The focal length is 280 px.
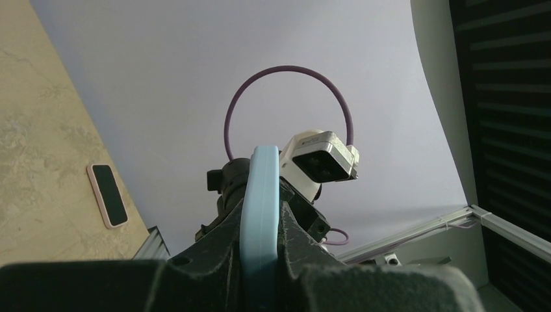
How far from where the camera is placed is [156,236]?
789 millimetres

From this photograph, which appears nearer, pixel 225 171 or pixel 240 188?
pixel 240 188

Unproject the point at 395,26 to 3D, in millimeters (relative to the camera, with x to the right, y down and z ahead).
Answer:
(314, -359, 753)

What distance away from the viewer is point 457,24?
2148 millimetres

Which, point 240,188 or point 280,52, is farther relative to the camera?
point 280,52

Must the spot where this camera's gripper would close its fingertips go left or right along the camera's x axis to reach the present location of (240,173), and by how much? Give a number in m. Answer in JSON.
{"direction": "left", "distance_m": 0.037}

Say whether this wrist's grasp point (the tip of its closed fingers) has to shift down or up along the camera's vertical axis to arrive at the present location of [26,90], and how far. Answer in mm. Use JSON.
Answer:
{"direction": "up", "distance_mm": 152}

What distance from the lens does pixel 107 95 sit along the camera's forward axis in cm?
70.7

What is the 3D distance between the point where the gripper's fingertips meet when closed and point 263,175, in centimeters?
4.6

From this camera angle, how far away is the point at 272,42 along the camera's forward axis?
72.2 centimetres

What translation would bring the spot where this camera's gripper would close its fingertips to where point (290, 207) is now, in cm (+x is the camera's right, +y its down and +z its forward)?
(1.7, 1.9, 9.9)

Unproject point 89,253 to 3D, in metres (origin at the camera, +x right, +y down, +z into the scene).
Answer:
(-0.370, 0.185, 0.535)

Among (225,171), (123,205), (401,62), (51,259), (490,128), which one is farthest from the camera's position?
(490,128)

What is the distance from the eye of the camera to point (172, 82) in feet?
2.354

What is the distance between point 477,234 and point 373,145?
2.538 m

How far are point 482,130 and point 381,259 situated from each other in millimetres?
2042

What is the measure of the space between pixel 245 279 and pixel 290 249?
0.017m

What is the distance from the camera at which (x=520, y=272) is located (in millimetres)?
2454

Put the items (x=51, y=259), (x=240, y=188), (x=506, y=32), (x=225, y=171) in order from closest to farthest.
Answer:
1. (x=240, y=188)
2. (x=225, y=171)
3. (x=51, y=259)
4. (x=506, y=32)

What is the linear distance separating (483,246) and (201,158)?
118.76 inches

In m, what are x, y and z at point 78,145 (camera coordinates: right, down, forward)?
(-0.447, -0.028, 0.612)

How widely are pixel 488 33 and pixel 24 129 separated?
2.559m

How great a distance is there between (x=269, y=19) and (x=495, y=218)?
83.3 cm

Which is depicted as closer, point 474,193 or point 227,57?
point 227,57

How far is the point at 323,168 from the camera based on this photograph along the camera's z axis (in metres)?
0.261

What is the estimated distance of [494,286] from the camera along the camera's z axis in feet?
9.073

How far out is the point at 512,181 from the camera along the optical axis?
2.203 metres
